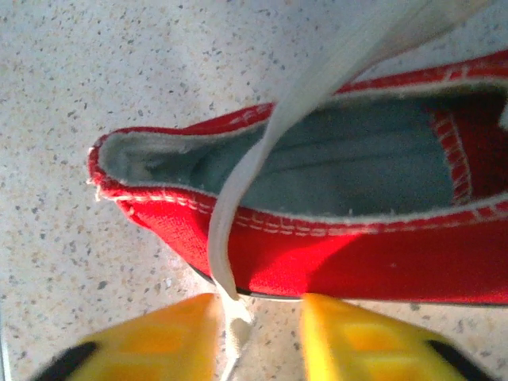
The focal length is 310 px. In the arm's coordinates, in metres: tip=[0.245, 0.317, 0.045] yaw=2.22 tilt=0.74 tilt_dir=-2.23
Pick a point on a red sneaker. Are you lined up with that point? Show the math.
Red sneaker: at (378, 200)
Going straight down, the gripper lands at: (279, 299)
Error right in the image ≈ 0.040 m
Error up in the image ≈ 0.036 m
Image right, in the arm's axes = (cos(yaw), sin(yaw)) = (cos(2.22), sin(2.22)) = (-0.605, 0.797)
Image up, in the arm's axes = (-sin(yaw), cos(yaw)) = (-0.797, -0.605)
Move = error right × image right + error up × image up = 0.040 × (-0.605, 0.797) + 0.036 × (-0.797, -0.605) = (-0.053, 0.010) m
Goal = tip + move = (0.245, 0.317) + (-0.053, 0.010) = (0.192, 0.327) m
Length of the move = √((-0.053)² + 0.010²) = 0.054 m
Lined up (within 0.02 m)? 0.054 ≥ 0.02, so no
